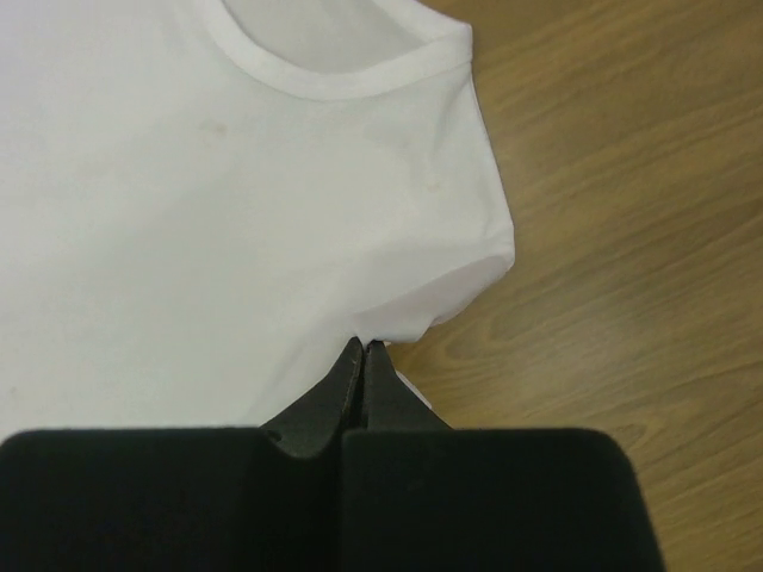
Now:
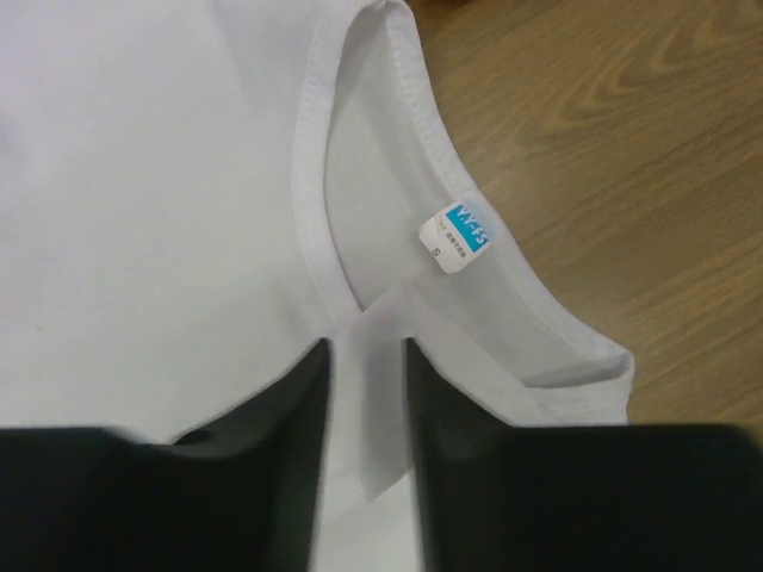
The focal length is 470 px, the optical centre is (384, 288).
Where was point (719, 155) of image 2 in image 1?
out of view
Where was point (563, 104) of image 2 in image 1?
out of view
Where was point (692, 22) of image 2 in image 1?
out of view
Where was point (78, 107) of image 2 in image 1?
out of view
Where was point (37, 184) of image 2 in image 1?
out of view
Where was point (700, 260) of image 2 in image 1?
[520, 34]
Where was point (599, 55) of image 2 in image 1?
out of view
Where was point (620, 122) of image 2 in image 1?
out of view
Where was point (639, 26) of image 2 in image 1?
out of view
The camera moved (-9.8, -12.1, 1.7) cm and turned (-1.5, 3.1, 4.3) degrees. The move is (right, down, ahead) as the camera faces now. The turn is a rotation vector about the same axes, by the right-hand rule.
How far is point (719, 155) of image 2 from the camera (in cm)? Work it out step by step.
In image 1: out of view, so can't triangulate
Estimated depth ≈ 20.5 cm
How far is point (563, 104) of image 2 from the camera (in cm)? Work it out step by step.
In image 1: out of view, so can't triangulate
Estimated depth ≈ 20.4 cm
